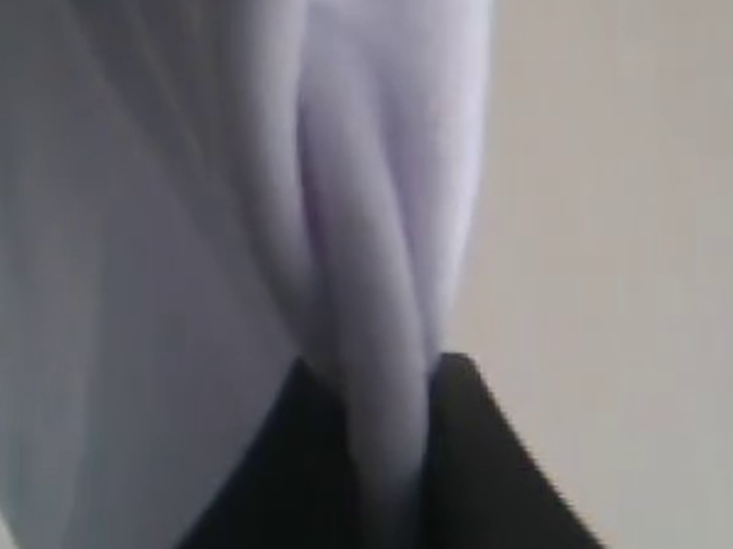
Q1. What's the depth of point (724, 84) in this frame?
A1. 581 mm from the camera.

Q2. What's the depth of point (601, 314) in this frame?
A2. 560 mm from the camera.

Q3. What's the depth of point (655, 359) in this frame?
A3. 582 mm from the camera.

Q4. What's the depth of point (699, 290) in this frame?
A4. 592 mm from the camera.

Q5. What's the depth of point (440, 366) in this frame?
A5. 116 mm from the camera.

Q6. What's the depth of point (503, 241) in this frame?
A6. 524 mm from the camera.

